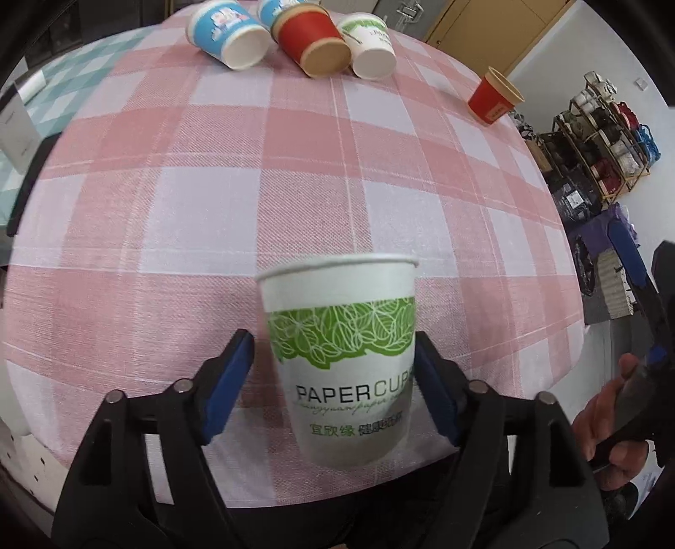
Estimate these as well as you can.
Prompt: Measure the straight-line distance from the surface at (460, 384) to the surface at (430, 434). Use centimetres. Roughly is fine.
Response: About 11 centimetres.

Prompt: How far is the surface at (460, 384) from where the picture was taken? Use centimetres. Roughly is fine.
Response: Close to 7 centimetres.

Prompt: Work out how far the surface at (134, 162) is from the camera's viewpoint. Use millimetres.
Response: I'd estimate 141 millimetres.

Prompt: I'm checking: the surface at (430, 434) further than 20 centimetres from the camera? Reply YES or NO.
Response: NO

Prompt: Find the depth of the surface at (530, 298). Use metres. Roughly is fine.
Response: Looks like 0.22 metres.

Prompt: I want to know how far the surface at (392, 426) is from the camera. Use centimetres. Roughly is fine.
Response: Estimated at 8 centimetres.

